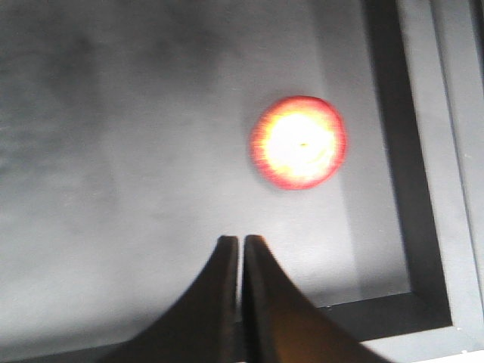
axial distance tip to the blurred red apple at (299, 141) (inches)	7
